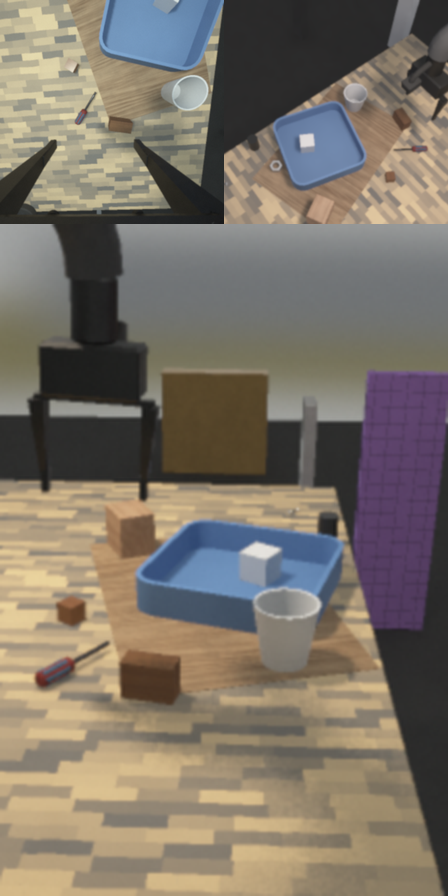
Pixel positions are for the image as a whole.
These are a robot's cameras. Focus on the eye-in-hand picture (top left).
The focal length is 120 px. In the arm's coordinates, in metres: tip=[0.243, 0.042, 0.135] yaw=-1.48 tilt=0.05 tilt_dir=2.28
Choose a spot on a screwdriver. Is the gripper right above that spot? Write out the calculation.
Screwdriver: pixel (83, 112)
Spot straight below the gripper: (98, 110)
Gap right in the image ≈ -0.041 m
Gap up in the image ≈ -0.003 m
Image right, in the arm's axes = (cos(yaw), sin(yaw)) = (cos(-1.48), sin(-1.48)) = (0.091, -0.996)
Image up, in the arm's axes = (-sin(yaw), cos(yaw)) = (0.996, 0.091)
Move = gap right × image right + gap up × image up = -0.041 × (0.091, -0.996) + (-0.003) × (0.996, 0.091) = (-0.007, 0.041) m
Target = tip + move = (0.243, 0.042) + (-0.007, 0.041) = (0.236, 0.083) m
Length of the move = √((-0.007)² + 0.041²) = 0.042 m
Lined up (within 0.02 m)? 0.042 ≥ 0.02, so no
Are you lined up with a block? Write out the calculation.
Block: pixel (120, 125)
Spot straight below the gripper: (98, 110)
Gap right in the image ≈ 0.060 m
Gap up in the image ≈ -0.032 m
Image right, in the arm's axes = (cos(yaw), sin(yaw)) = (cos(-1.48), sin(-1.48)) = (0.091, -0.996)
Image up, in the arm's axes = (-sin(yaw), cos(yaw)) = (0.996, 0.091)
Move = gap right × image right + gap up × image up = 0.060 × (0.091, -0.996) + (-0.032) × (0.996, 0.091) = (-0.026, -0.063) m
Target = tip + move = (0.243, 0.042) + (-0.026, -0.063) = (0.217, -0.021) m
Length of the move = √((-0.026)² + (-0.063)²) = 0.068 m
Lined up (within 0.02 m)? 0.068 ≥ 0.02, so no
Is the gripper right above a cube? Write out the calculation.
Cube: pixel (71, 65)
Spot straight below the gripper: (98, 110)
Gap right in the image ≈ -0.069 m
Gap up in the image ≈ 0.122 m
Image right, in the arm's axes = (cos(yaw), sin(yaw)) = (cos(-1.48), sin(-1.48)) = (0.091, -0.996)
Image up, in the arm's axes = (-sin(yaw), cos(yaw)) = (0.996, 0.091)
Move = gap right × image right + gap up × image up = -0.069 × (0.091, -0.996) + 0.122 × (0.996, 0.091) = (0.115, 0.080) m
Target = tip + move = (0.243, 0.042) + (0.115, 0.080) = (0.358, 0.122) m
Length of the move = √(0.115² + 0.080²) = 0.140 m
Lined up (within 0.02 m)? 0.140 ≥ 0.02, so no
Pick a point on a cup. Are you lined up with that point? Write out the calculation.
Cup: pixel (186, 92)
Spot straight below the gripper: (98, 110)
Gap right in the image ≈ 0.232 m
Gap up in the image ≈ 0.053 m
Image right, in the arm's axes = (cos(yaw), sin(yaw)) = (cos(-1.48), sin(-1.48)) = (0.091, -0.996)
Image up, in the arm's axes = (-sin(yaw), cos(yaw)) = (0.996, 0.091)
Move = gap right × image right + gap up × image up = 0.232 × (0.091, -0.996) + 0.053 × (0.996, 0.091) = (0.074, -0.226) m
Target = tip + move = (0.243, 0.042) + (0.074, -0.226) = (0.317, -0.184) m
Length of the move = √(0.074² + (-0.226)²) = 0.238 m
Lined up (within 0.02 m)? 0.238 ≥ 0.02, so no
